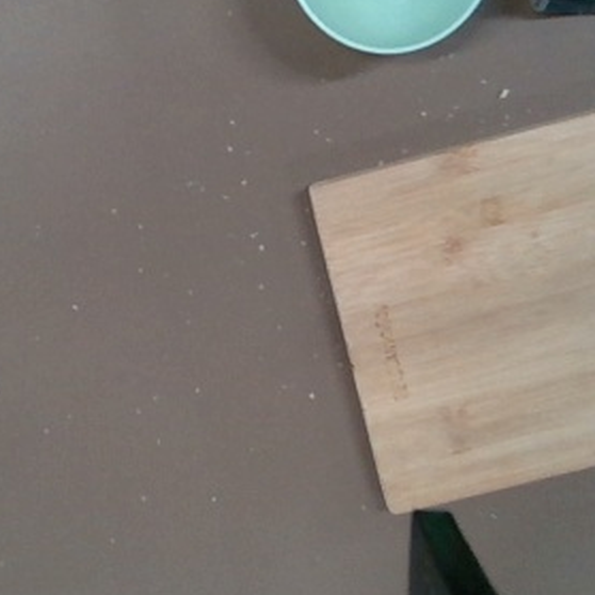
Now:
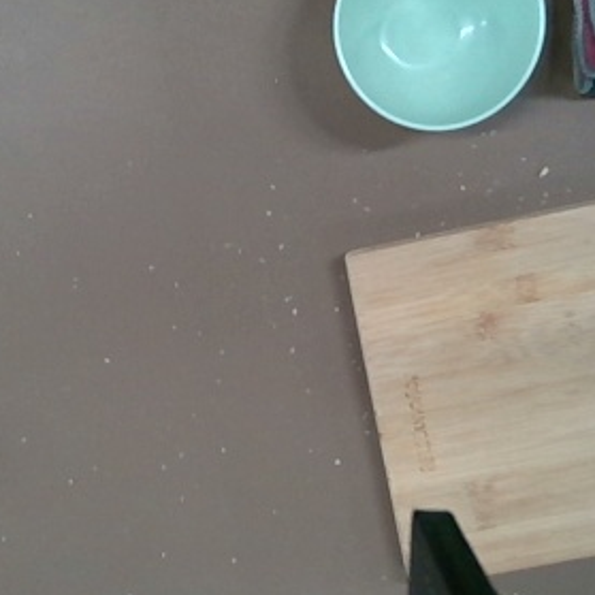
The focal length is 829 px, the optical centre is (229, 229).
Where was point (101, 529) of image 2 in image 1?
[79, 477]
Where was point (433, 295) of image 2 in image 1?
[399, 223]
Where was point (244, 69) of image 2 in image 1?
[196, 2]
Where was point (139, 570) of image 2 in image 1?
[120, 515]
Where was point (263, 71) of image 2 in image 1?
[216, 4]
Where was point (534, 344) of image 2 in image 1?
[501, 266]
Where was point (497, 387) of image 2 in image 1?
[466, 311]
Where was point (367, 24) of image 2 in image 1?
out of view
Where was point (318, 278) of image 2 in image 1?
[283, 212]
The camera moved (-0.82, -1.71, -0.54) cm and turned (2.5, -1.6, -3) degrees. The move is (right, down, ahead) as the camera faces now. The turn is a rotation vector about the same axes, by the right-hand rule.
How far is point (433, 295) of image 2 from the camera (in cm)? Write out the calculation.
Match in image 1: (399, 223)
Lens distortion: small
Without the rotation = (399, 223) rotated by (-2.5, 1.6, 3) degrees = (423, 269)
Disparity in y = 269 − 295 = -26 px
Pixels from centre = 269 − 229 = 40 px
Depth = (focal length × move down − pixels from centre × move ahead) ÷ disparity = (829 × (-1.71) − 40 × (-0.54)) ÷ (-26) = (-1417.59 − (-21.6)) ÷ (-26) = -1395.99 ÷ (-26) = 53.7 cm
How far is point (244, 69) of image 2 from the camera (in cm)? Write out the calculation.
Match in image 1: (196, 2)
Lens distortion: small
Without the rotation = (196, 2) rotated by (-2.5, 1.6, 3) degrees = (230, 40)
Disparity in y = 40 − 69 = -29 px
Pixels from centre = 40 − 229 = -189 px
Depth = (focal length × move down − pixels from centre × move ahead) ÷ disparity = (829 × (-1.71) − (-189) × (-0.54)) ÷ (-29) = (-1417.59 − 102.06) ÷ (-29) = -1519.65 ÷ (-29) = 52.4 cm
